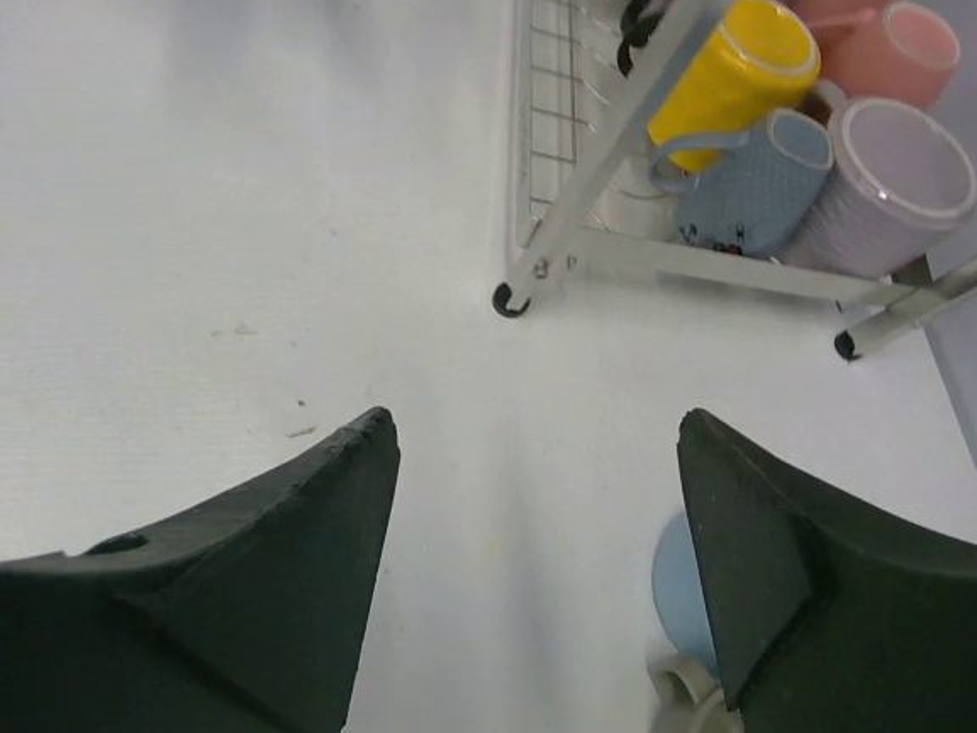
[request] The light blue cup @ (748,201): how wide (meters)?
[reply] 0.094m
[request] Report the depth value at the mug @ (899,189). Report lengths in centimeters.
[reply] 37.0cm
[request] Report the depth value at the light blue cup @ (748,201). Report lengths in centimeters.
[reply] 37.1cm
